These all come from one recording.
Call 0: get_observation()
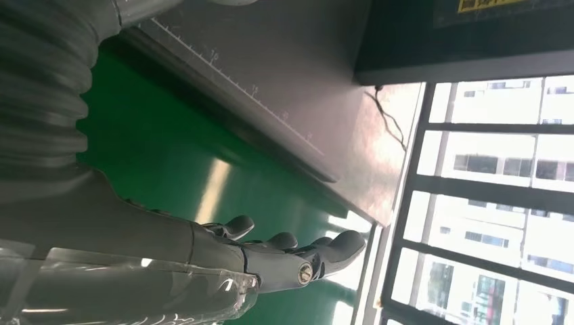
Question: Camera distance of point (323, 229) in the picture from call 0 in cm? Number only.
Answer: 52.8

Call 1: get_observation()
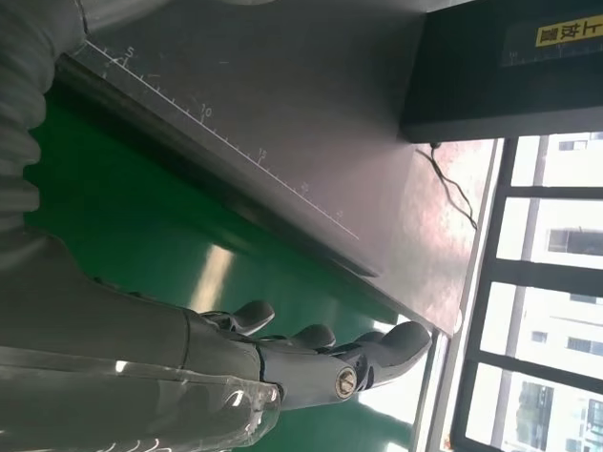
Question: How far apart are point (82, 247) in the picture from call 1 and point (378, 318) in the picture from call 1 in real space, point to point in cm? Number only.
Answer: 38.9

